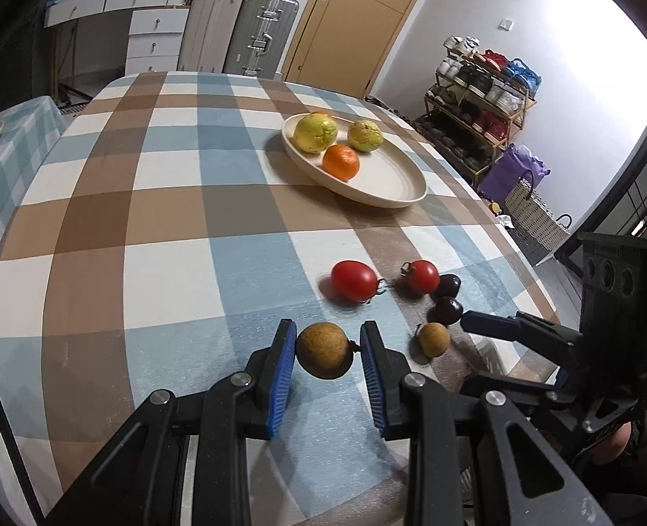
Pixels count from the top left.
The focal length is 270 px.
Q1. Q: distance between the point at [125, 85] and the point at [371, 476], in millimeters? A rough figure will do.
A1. 761

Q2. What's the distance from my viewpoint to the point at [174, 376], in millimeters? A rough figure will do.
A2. 155

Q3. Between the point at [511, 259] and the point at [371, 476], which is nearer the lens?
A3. point at [371, 476]

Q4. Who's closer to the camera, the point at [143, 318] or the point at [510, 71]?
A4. point at [143, 318]

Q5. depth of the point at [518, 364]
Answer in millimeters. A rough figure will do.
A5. 275

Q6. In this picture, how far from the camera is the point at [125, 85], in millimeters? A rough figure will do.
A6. 380

